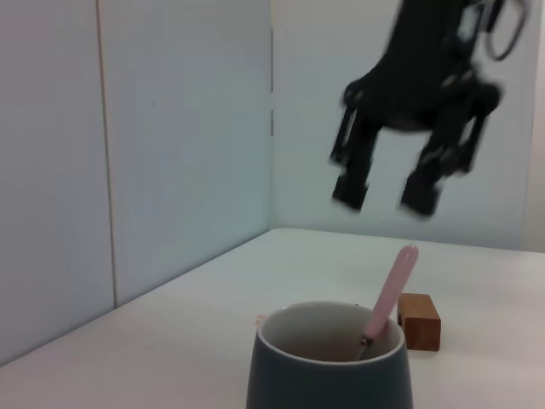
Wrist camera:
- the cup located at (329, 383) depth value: 0.233 m
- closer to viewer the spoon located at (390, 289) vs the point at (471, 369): The spoon located at (390, 289)
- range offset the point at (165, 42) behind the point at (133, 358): 0.148 m
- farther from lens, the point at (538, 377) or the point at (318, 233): The point at (318, 233)
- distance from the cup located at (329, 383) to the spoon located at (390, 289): 0.077 m
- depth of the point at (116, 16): 0.507 m
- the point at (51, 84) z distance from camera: 0.440 m
